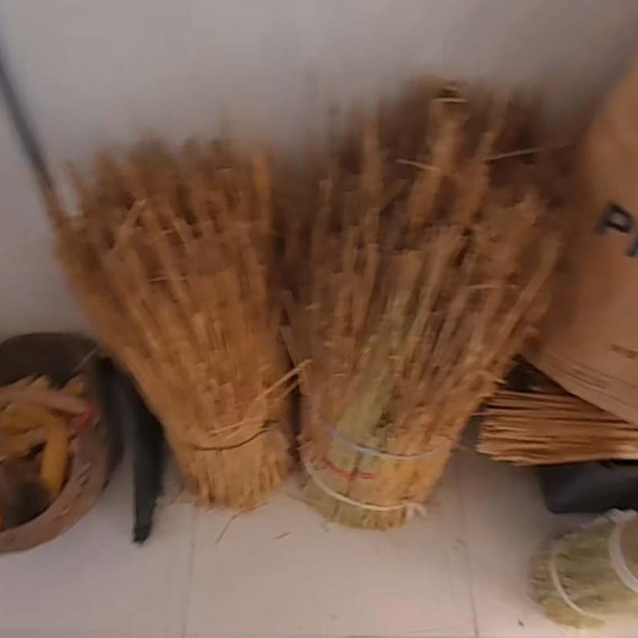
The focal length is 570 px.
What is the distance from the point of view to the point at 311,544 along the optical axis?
46.16 inches

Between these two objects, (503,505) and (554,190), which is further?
(503,505)

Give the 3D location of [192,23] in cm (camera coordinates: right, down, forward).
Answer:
(-15.6, -36.2, 71.0)

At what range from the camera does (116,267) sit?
2.280ft

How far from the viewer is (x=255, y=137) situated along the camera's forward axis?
0.795 m

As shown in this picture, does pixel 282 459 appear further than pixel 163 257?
Yes

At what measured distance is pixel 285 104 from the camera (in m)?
0.766

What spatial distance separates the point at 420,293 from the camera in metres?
0.632

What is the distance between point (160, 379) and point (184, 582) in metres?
0.557

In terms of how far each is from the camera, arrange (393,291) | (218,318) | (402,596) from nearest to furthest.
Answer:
(393,291), (218,318), (402,596)

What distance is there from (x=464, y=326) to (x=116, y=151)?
53.0cm

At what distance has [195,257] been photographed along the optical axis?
0.706 m

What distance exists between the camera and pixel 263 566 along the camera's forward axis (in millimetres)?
1159

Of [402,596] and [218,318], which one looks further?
[402,596]

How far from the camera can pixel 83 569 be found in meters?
1.170

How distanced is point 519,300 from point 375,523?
0.669 meters

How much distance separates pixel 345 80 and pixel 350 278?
26.0 cm

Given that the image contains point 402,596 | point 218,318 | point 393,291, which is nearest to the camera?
point 393,291

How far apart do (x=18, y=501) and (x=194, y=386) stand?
0.544 metres

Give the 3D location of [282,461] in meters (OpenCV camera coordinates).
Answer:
(-0.076, 0.301, 1.179)

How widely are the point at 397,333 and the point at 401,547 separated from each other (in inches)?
26.00

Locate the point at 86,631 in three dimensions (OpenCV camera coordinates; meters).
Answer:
(-0.475, 0.637, 1.115)

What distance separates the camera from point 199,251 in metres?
0.707
